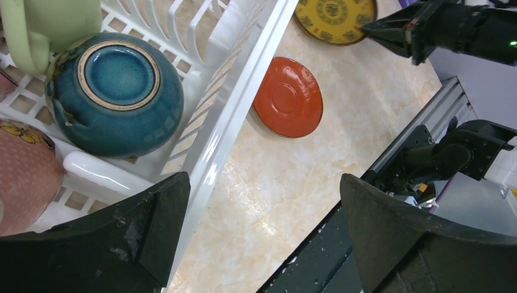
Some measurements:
(1) If pixel size alone were used to judge real size, would that method underestimate or overestimate the pink cup relative to the mug?
Solution: Overestimate.
(2) If this image loads line by line from the bottom up, which of the pink cup or the mug appears on screen first?
Solution: The pink cup.
(3) Which of the mug or the pink cup would a wiper moving downward from the image's top border reach sooner?
Solution: The mug.
(4) Moving at the same steady speed straight from the camera, which could the gripper reach first, the mug or the pink cup?
Solution: The pink cup.
(5) Suppose a robot drags the mug a little to the right. Relative to the image, is that toward the centre or away from the centre?
Solution: Toward the centre.
